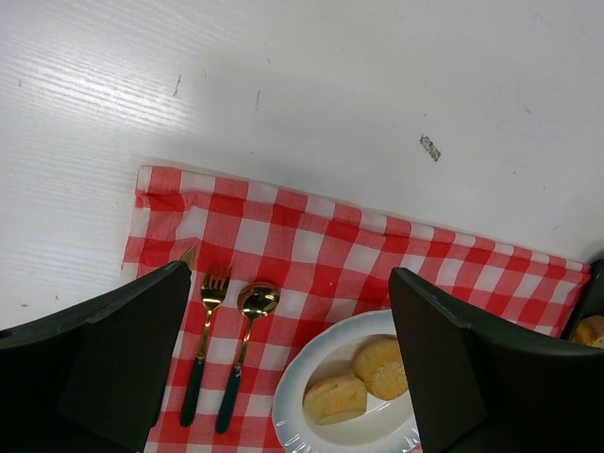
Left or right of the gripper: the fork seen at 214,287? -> left
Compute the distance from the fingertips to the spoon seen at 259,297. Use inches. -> 7.8
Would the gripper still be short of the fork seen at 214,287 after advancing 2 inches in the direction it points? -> Yes.
